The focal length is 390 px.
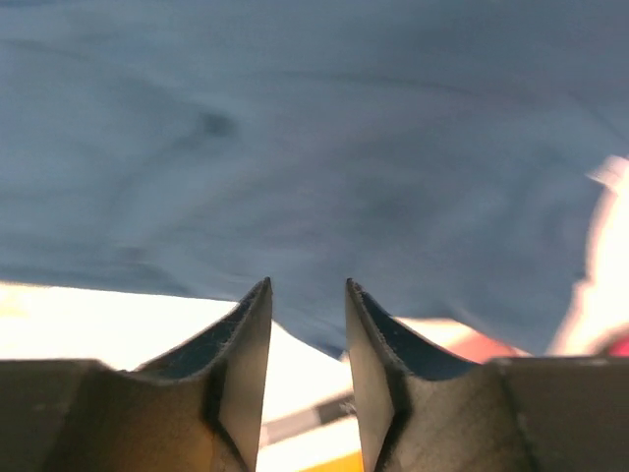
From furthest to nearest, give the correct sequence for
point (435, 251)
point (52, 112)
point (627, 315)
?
1. point (627, 315)
2. point (435, 251)
3. point (52, 112)

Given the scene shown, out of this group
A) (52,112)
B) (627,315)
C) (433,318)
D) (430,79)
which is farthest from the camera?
(627,315)

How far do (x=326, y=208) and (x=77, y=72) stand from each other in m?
0.12

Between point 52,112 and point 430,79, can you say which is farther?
point 430,79

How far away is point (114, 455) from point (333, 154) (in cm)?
15.4

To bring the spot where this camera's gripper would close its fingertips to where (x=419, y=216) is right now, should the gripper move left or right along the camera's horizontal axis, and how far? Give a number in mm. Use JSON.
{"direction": "right", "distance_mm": 59}

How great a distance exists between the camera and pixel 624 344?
28.8 centimetres

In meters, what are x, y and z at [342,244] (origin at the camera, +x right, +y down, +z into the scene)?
(0.016, 0.004, 0.208)

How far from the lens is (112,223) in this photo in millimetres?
174

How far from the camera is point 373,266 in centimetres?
22.1

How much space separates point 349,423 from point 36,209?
0.22 m

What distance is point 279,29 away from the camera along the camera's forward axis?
14.5 centimetres

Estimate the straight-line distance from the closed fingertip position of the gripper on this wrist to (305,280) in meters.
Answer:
0.07

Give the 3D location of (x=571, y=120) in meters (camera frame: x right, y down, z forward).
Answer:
(0.130, -0.059, 0.191)

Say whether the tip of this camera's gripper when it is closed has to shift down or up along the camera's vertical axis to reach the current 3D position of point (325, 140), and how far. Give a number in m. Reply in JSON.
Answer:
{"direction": "up", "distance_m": 0.064}

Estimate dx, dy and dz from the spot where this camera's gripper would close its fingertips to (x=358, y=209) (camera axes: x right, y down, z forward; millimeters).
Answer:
(25, -34, 48)

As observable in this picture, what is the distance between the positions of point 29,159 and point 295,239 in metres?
0.12

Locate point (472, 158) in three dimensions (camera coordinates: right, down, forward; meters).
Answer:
(0.080, -0.039, 0.193)

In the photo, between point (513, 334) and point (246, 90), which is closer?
point (246, 90)

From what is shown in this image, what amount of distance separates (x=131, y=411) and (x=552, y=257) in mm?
272

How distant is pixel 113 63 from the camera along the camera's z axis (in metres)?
0.14

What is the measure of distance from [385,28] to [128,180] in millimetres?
125

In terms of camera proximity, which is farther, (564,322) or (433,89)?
(564,322)

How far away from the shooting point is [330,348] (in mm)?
255

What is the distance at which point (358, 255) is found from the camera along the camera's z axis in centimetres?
21.4

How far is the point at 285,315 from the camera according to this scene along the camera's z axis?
0.752 ft

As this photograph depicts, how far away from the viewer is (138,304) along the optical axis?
207mm
